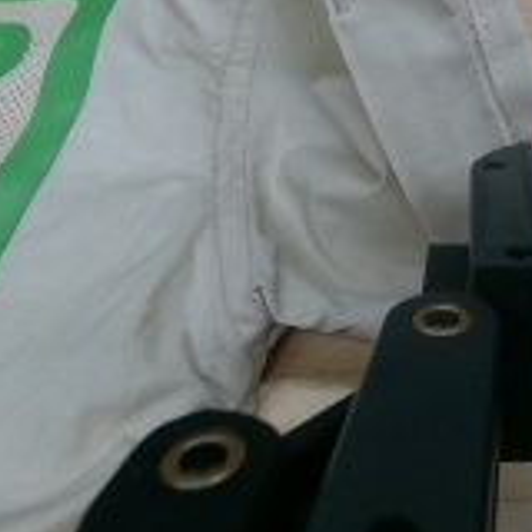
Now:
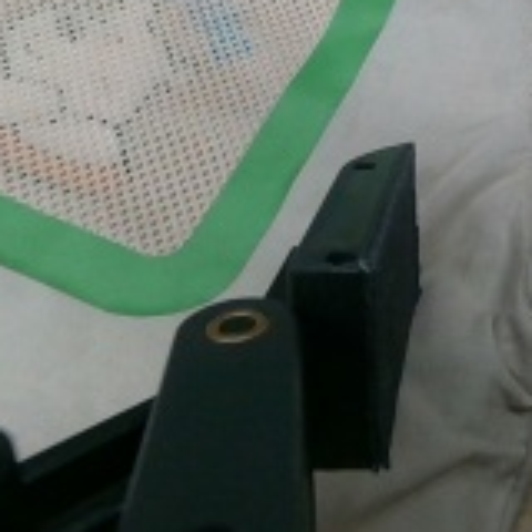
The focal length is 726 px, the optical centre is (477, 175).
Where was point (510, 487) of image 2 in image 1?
hidden
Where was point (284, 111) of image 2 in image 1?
out of view
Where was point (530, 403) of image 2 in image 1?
[229, 408]
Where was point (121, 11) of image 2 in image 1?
out of view
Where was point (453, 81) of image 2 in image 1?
[146, 148]
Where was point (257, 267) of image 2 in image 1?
out of view
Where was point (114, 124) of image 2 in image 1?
out of view
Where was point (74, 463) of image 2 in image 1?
on the gripper
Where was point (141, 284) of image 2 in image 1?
out of view
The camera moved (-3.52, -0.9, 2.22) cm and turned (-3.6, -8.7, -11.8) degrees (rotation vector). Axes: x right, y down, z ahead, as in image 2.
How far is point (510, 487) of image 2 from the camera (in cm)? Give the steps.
Match in image 1: hidden, so can't triangulate
Depth by eye ≈ 9.5 cm
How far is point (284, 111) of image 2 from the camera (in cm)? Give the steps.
Match in image 1: out of view, so can't triangulate
Depth by eye ≈ 11.9 cm
